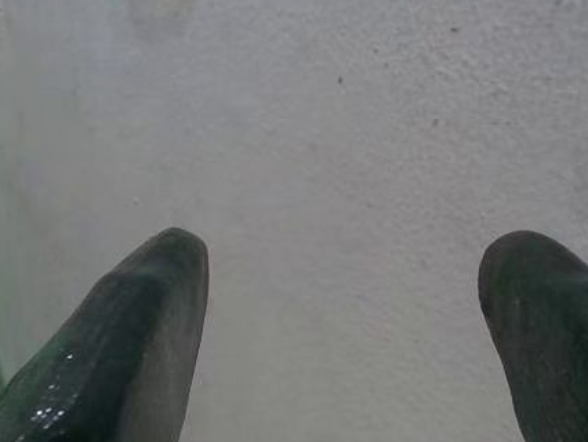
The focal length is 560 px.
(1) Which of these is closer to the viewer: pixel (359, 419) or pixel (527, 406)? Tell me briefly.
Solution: Pixel (527, 406) is closer.
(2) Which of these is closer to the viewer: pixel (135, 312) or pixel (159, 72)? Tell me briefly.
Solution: Pixel (135, 312) is closer.
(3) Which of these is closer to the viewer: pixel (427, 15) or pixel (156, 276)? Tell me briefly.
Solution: Pixel (156, 276) is closer.
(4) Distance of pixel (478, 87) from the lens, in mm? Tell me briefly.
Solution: Roughly 169 millimetres from the viewpoint.
